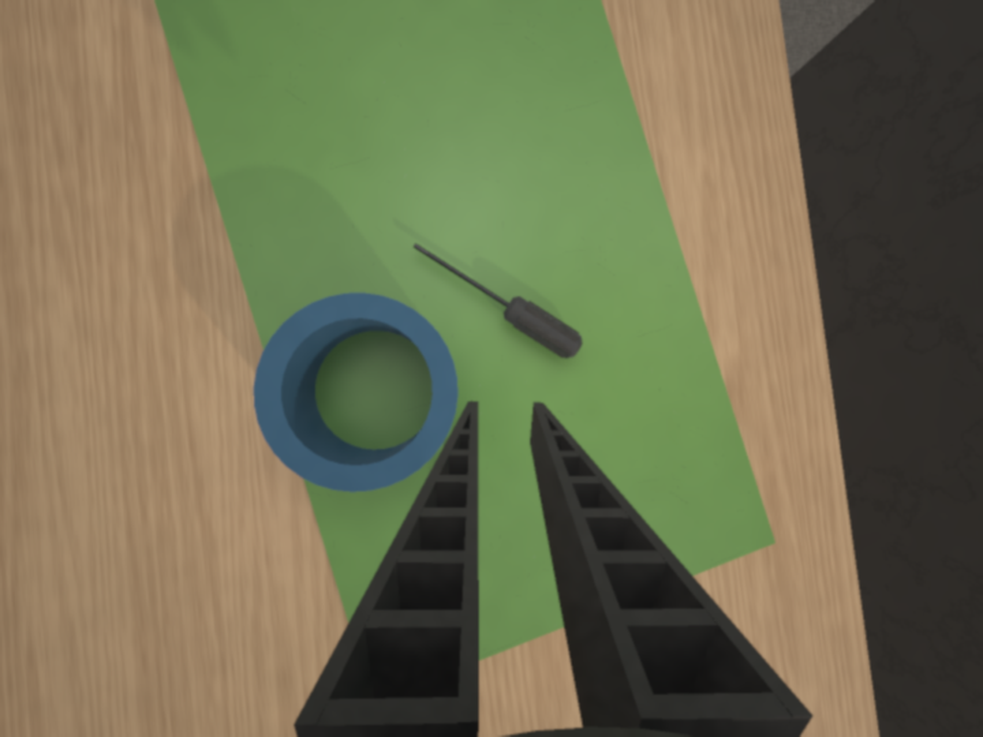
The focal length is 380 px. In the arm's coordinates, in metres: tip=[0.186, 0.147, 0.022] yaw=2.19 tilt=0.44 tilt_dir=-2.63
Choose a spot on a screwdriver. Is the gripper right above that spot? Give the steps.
Screwdriver: pixel (527, 317)
Where the gripper would land: (481, 404)
Error right in the image ≈ 0.026 m
Error up in the image ≈ 0.055 m
Image right, in the arm's axes = (cos(yaw), sin(yaw)) = (cos(2.19), sin(2.19)) = (-0.580, 0.814)
Image up, in the arm's axes = (-sin(yaw), cos(yaw)) = (-0.814, -0.580)
Move = error right × image right + error up × image up = 0.026 × (-0.580, 0.814) + 0.055 × (-0.814, -0.580) = (-0.060, -0.011) m
Goal = tip + move = (0.186, 0.147) + (-0.060, -0.011) = (0.126, 0.136) m
Distance to move = √((-0.060)² + (-0.011)²) = 0.061 m
Lined up (within 0.02 m)? 0.061 ≥ 0.02, so no
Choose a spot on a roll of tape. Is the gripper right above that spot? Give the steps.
Roll of tape: pixel (301, 414)
Where the gripper would land: (481, 404)
Error right in the image ≈ -0.103 m
Error up in the image ≈ -0.007 m
Image right, in the arm's axes = (cos(yaw), sin(yaw)) = (cos(2.19), sin(2.19)) = (-0.580, 0.814)
Image up, in the arm's axes = (-sin(yaw), cos(yaw)) = (-0.814, -0.580)
Move = error right × image right + error up × image up = -0.103 × (-0.580, 0.814) + (-0.007) × (-0.814, -0.580) = (0.065, -0.080) m
Goal = tip + move = (0.186, 0.147) + (0.065, -0.080) = (0.251, 0.067) m
Distance to move = √(0.065² + (-0.080)²) = 0.103 m
Lined up (within 0.02 m)? 0.103 ≥ 0.02, so no
